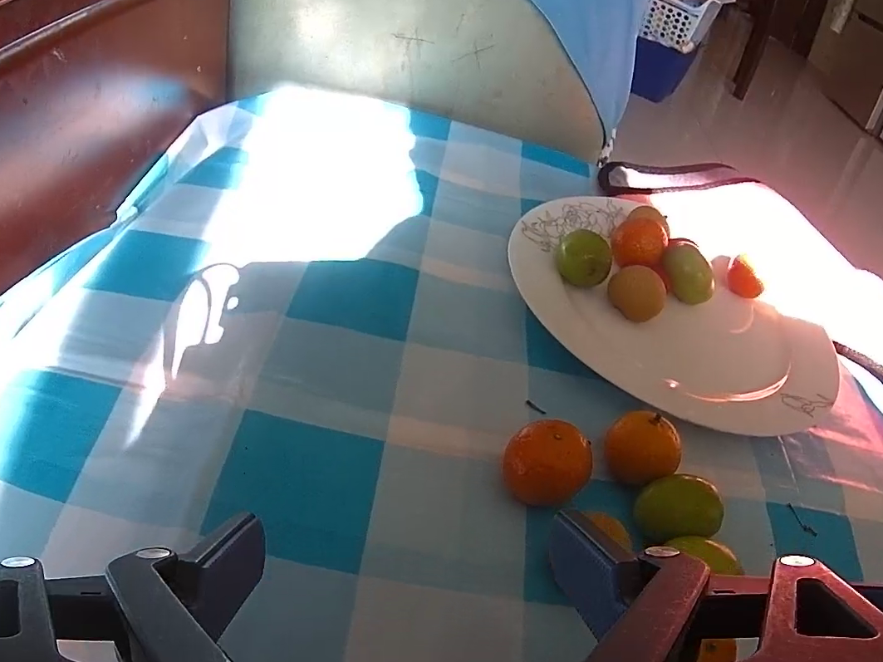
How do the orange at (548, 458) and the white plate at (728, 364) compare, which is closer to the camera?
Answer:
the orange
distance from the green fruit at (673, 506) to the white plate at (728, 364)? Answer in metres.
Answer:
0.124 m
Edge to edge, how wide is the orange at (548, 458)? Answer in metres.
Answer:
0.033 m
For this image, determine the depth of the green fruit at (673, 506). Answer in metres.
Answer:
0.206 m
